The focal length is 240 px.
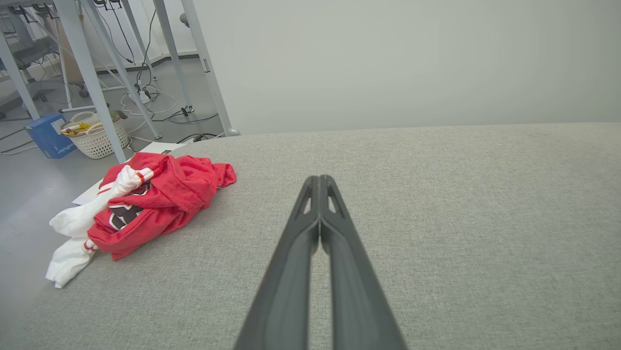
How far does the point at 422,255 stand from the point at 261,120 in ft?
1.959

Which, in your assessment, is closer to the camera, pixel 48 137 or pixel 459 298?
pixel 459 298

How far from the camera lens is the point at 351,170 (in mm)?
338

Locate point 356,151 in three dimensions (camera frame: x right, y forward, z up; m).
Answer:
(0.076, 0.381, 0.026)

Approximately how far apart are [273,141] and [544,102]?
70.7 cm

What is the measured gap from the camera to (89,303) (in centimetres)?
22.6

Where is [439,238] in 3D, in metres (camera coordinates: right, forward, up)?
(0.134, 0.241, -0.073)

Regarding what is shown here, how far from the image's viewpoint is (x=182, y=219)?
0.923 feet

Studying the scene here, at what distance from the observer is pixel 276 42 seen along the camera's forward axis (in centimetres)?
57.2

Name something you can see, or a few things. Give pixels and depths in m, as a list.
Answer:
- blue box (48, 136): 1.129 m
- white woven basket (99, 141): 1.090 m

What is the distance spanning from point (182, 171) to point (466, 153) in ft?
1.278

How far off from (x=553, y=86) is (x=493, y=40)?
0.718 ft

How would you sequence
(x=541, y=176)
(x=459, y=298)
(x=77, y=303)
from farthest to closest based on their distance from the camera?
1. (x=541, y=176)
2. (x=77, y=303)
3. (x=459, y=298)

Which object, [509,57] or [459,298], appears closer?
[459,298]

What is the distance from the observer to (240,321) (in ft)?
0.665

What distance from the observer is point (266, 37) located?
56.7cm

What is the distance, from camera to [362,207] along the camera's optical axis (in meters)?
0.281

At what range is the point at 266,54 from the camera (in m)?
0.592
